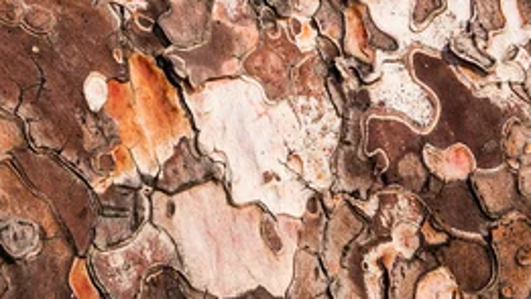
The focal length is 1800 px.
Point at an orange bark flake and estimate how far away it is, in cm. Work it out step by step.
Location: (145, 118)
Opposite edges: (143, 55), (147, 173)
Size in pixels = sqrt((147 - 143)**2 + (173 - 55)**2) = 118 px
Physical size ~ 2.6 cm
Distance from the camera = focal length * physical size / size in pixels = 1800 * 2.6 / 118 = 39.7 cm
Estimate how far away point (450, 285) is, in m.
0.407
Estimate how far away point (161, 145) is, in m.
0.395
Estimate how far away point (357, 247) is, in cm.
40.4
